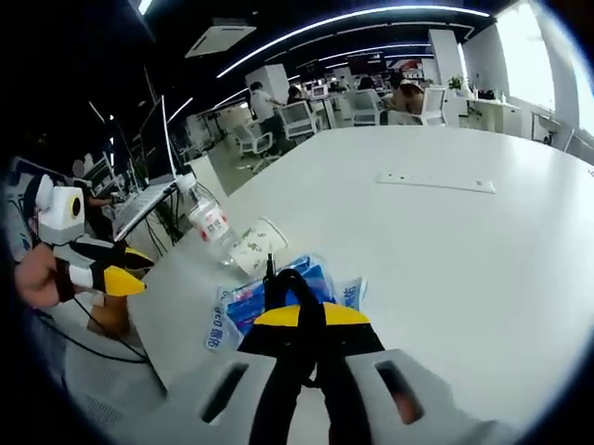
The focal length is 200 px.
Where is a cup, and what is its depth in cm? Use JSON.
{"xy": [263, 238], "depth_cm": 28.6}
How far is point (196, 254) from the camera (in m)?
0.394
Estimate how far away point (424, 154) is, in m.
0.488
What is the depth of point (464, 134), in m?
0.554
